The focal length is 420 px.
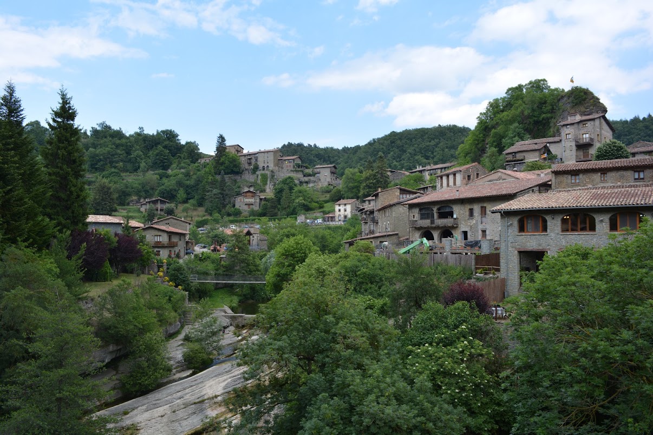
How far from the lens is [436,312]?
18078 mm

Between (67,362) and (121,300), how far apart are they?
10.7 meters

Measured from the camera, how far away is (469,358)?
16000mm

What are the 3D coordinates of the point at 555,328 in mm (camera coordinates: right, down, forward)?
(7133, 3444, 12992)

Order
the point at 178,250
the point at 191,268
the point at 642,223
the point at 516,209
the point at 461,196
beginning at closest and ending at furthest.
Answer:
the point at 642,223 < the point at 516,209 < the point at 461,196 < the point at 191,268 < the point at 178,250

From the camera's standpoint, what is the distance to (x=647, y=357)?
1079 centimetres

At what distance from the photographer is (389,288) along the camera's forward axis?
24.7 meters

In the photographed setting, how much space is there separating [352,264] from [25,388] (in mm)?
19354

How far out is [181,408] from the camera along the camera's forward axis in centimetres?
2244

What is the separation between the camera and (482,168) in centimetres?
5744

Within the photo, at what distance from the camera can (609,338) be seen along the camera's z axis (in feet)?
38.7

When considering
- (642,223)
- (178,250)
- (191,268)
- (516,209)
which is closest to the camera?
(642,223)

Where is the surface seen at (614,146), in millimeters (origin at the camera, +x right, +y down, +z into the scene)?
(35139, -8628, 51000)

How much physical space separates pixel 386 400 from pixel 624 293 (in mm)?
7602

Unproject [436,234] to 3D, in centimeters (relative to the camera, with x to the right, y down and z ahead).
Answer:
(1153, 178, 4369)

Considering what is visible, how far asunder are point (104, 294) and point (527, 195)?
2968 cm

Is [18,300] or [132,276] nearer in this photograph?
[18,300]

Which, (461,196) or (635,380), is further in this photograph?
(461,196)

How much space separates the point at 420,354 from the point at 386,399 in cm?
459

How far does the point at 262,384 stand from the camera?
47.4 ft

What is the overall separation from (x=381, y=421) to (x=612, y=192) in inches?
854

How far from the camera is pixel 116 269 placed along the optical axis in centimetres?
4084
